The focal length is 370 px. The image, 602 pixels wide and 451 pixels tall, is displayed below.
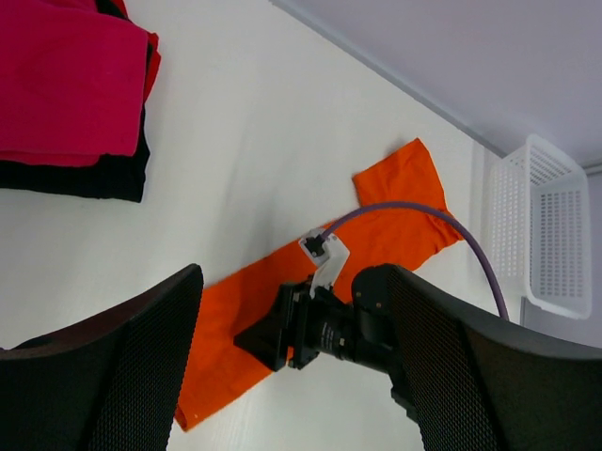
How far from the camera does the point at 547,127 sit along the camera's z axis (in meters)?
0.765

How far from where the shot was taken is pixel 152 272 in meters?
0.446

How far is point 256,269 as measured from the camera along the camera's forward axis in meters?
0.510

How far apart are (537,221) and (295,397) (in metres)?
0.734

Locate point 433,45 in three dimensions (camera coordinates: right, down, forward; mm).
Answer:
(225, -313, 628)

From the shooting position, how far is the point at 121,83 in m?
0.359

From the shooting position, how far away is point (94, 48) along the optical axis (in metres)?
0.337

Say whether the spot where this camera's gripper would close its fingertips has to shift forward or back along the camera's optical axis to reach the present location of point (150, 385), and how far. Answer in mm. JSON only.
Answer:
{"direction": "back", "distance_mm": 54}

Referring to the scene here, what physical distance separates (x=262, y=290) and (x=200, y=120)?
248 mm

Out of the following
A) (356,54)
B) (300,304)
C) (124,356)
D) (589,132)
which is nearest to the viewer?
(124,356)

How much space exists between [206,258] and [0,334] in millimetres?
222

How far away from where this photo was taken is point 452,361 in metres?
0.088

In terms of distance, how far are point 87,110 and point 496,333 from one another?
377mm

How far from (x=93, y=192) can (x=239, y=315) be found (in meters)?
0.229

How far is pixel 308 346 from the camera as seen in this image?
1.350 ft

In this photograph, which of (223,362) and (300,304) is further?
(223,362)

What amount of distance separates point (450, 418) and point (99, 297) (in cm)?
42.1

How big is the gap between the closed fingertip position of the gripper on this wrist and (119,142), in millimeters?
294

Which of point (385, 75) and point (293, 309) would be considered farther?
point (385, 75)

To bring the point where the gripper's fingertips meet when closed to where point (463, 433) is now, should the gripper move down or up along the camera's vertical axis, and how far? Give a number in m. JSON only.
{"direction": "down", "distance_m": 0.029}

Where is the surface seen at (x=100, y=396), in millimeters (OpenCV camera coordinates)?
(-39, 33, 71)

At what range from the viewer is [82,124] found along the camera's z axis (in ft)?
1.105

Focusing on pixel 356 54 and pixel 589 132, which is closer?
pixel 356 54

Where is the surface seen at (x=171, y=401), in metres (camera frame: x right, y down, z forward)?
(-0.040, 0.053, 0.112)

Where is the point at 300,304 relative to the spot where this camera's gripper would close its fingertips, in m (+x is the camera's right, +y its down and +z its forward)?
(0.002, 0.066, 0.252)

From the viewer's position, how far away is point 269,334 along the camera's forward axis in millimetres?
424

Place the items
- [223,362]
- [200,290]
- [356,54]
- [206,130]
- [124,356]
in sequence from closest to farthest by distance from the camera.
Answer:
[124,356] → [200,290] → [223,362] → [206,130] → [356,54]
